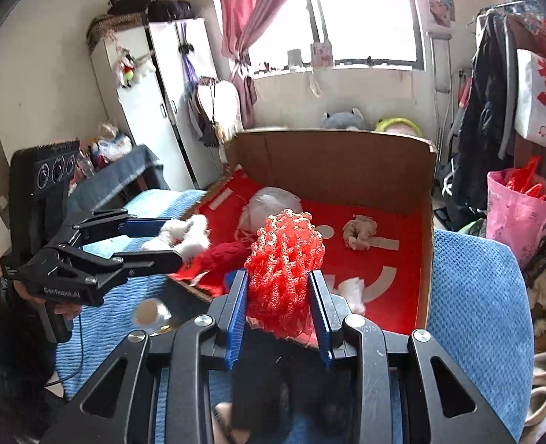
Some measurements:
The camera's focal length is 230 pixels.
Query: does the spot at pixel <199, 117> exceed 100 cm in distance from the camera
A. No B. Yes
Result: B
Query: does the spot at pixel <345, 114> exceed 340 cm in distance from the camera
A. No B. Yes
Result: A
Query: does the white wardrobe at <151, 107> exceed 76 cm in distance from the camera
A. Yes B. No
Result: A
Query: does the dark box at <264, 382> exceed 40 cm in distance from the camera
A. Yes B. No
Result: B
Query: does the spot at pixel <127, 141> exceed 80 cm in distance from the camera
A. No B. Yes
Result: B
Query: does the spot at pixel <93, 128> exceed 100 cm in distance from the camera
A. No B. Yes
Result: B
